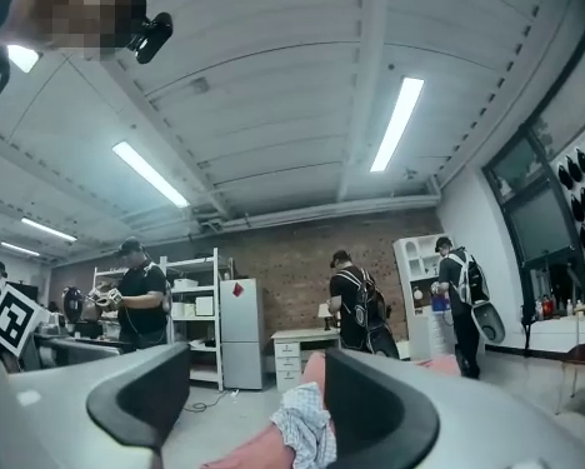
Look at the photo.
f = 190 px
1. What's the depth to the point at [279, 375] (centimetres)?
194.5
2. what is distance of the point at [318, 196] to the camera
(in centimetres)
324.9
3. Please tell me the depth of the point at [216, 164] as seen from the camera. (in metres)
2.193
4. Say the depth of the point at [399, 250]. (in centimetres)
280.5
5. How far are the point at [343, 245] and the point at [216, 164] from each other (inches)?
87.6
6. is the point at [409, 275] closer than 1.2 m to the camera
nope
